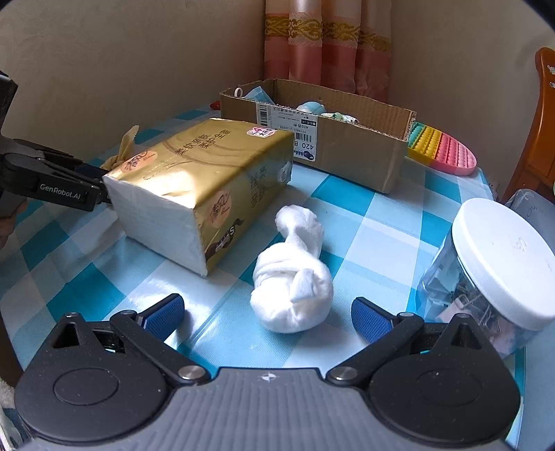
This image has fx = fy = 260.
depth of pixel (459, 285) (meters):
0.115
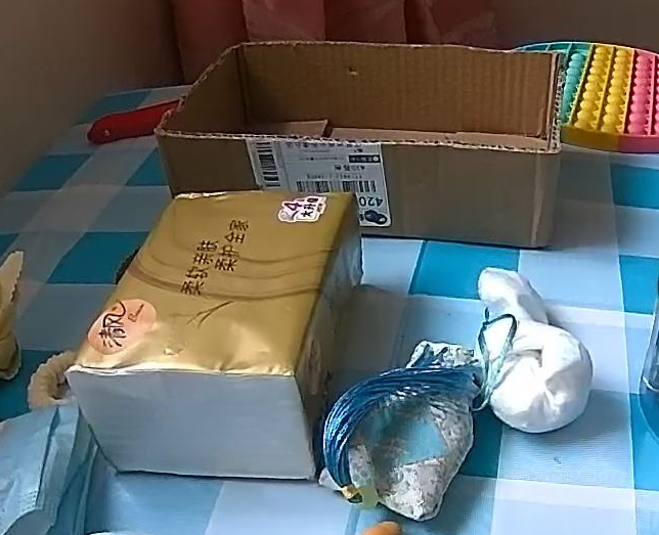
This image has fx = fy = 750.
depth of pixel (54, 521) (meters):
0.262
